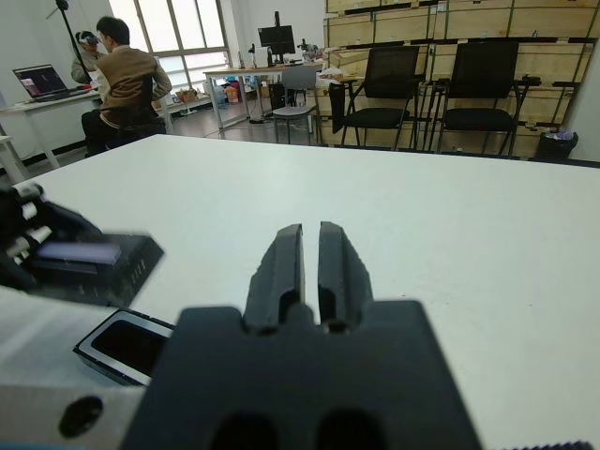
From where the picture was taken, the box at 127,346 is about 22cm away.
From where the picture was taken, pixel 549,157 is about 202cm away.
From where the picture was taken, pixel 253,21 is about 404cm away.
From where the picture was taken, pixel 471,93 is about 206cm away.
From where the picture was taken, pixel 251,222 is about 40cm away.
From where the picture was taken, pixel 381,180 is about 49cm away.
